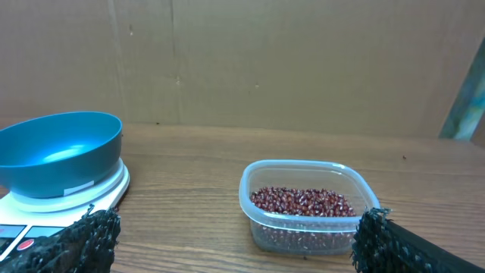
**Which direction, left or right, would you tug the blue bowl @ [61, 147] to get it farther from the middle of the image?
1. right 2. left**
2. left

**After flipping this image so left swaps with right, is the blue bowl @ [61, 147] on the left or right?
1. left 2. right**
2. right

